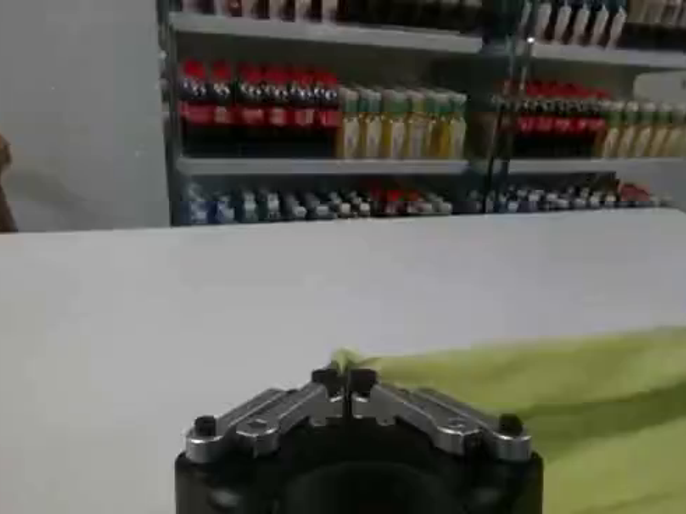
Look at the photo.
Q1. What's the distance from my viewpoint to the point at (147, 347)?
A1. 1.1ft.

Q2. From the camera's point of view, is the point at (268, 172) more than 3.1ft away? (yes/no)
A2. Yes.

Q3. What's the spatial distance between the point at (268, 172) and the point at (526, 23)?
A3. 2.6ft.

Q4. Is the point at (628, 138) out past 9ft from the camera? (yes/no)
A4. No.

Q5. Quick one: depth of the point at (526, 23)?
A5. 4.2ft.

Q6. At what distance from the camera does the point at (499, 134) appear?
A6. 4.6ft.

